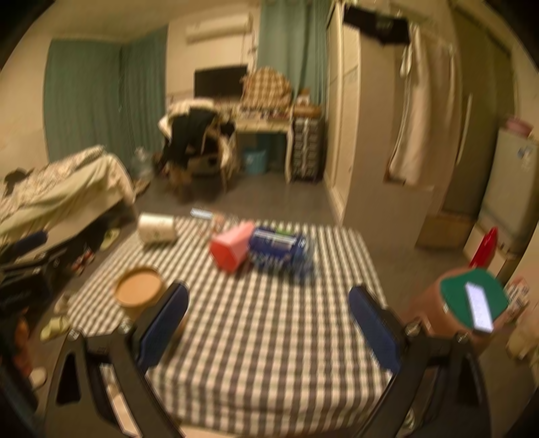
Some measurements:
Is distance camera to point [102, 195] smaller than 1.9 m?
Yep
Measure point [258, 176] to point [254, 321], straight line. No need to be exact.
2.3 m
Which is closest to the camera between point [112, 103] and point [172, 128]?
Point [172, 128]
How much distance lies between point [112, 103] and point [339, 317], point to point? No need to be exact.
3.9 m
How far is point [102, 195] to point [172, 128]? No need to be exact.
0.8 m
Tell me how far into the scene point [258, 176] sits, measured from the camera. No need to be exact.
2.4 m
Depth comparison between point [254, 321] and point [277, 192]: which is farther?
Point [277, 192]
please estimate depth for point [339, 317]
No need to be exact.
0.3 m
